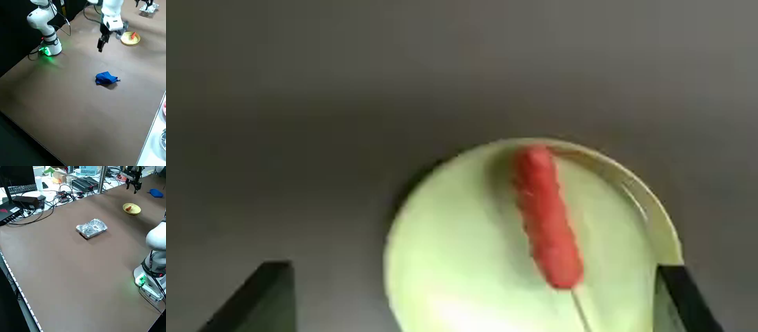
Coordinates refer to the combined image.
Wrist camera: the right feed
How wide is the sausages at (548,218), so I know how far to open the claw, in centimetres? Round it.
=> About 3 cm.
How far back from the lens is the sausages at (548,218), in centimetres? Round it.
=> About 36 cm.
